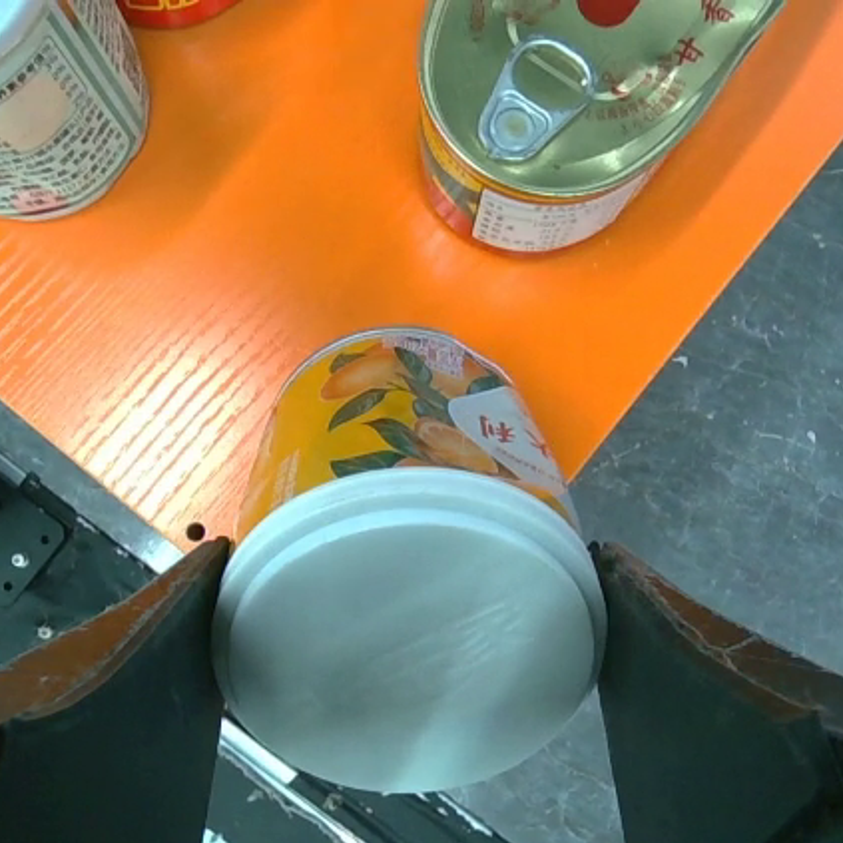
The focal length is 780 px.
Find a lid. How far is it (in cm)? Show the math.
Pixel: (409, 632)
Opposite edges: (214, 630), (602, 630)
Apparent span = 602 − 214 = 388 px
Actual span ≈ 6.1 cm
Distance from the camera = focal length × actual span ÷ apparent span = 780 × 6.1 ÷ 388 = 12.3 cm
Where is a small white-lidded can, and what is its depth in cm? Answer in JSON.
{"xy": [14, 100], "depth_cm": 16.0}
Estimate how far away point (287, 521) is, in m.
0.115
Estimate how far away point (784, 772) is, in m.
0.069
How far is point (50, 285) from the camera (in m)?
0.208
